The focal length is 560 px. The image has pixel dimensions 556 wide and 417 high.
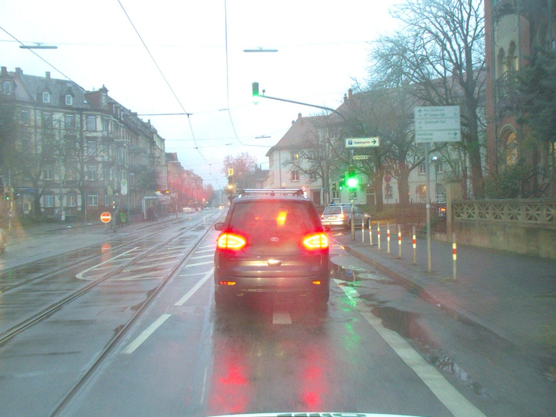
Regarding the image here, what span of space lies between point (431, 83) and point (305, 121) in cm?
1444

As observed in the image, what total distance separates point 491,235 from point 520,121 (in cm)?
514

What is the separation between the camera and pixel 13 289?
10.5 metres

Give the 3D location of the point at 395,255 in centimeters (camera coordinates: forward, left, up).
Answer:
(1590, -334, -127)

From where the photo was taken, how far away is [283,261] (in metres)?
8.01

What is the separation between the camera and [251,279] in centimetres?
804

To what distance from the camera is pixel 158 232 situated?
118 feet

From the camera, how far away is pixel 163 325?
7.50 meters

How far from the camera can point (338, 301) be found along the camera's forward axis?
8.08 m

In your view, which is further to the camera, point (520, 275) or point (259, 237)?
point (520, 275)

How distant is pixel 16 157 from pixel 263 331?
42356 mm

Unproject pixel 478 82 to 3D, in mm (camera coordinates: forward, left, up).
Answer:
(33776, -12175, 7272)

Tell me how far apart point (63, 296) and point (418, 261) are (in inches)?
1042

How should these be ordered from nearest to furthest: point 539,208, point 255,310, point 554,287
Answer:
point 255,310, point 554,287, point 539,208

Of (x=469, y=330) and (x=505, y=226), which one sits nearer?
(x=469, y=330)

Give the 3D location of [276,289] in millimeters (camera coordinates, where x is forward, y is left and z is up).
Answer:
(8082, 29, -1116)

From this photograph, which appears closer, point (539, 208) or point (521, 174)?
point (539, 208)

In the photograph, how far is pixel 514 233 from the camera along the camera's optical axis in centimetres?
1501

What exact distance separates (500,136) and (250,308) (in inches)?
766

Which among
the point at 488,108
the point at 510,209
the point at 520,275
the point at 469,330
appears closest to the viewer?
the point at 469,330

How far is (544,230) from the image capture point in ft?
44.3

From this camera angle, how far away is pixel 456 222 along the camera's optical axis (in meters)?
18.9

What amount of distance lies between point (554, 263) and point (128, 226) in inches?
1111
